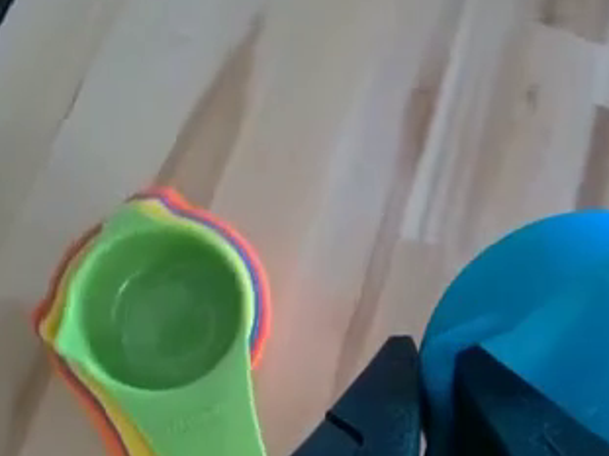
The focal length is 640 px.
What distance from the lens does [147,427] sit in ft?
0.76

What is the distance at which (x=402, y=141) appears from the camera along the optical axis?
338 mm

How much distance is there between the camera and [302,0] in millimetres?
360

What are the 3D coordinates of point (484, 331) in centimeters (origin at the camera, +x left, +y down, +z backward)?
(-2.9, 1.6, -9.7)

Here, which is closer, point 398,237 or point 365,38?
point 398,237

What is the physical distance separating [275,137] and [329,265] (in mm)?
73

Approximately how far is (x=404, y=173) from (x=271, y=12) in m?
0.12

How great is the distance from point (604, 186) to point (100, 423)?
276 millimetres

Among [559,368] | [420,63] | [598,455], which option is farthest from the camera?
[420,63]

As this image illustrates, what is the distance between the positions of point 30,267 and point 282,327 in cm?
12.1

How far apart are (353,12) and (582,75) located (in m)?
0.14

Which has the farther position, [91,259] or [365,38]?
[365,38]

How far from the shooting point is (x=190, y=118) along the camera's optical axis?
0.34m

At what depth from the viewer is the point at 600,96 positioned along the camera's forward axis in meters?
0.35

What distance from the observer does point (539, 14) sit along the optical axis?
1.202ft

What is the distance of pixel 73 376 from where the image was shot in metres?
0.24

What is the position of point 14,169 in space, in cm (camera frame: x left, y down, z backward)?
(13.9, -2.8, -32.3)

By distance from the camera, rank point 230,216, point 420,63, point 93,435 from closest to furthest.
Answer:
point 93,435
point 230,216
point 420,63

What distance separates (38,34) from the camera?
0.34 metres

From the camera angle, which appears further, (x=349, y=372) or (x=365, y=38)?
(x=365, y=38)

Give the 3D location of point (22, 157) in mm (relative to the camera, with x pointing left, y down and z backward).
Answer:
(136, -34, -325)

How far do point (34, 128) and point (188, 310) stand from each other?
0.14 metres

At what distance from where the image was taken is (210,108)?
338 millimetres
